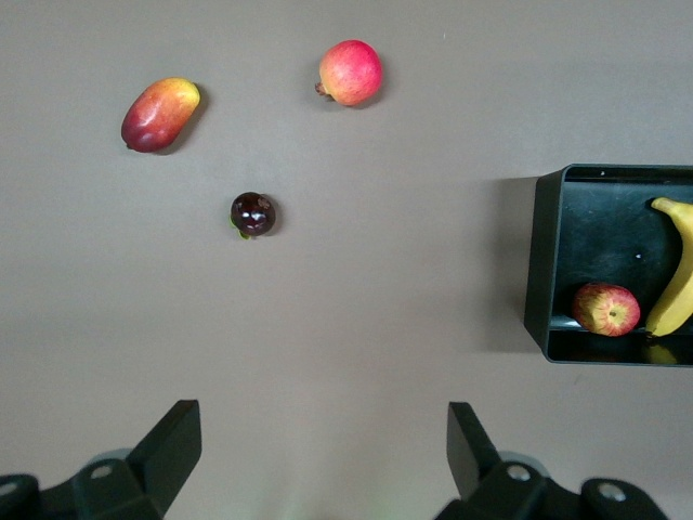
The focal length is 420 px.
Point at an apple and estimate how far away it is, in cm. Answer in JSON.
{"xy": [606, 310], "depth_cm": 53.6}
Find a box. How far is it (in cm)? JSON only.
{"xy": [545, 260], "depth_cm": 52.9}
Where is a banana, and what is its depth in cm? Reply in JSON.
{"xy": [677, 282], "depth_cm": 56.3}
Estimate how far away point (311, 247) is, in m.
0.613
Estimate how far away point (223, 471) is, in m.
0.681
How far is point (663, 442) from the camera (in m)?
0.630
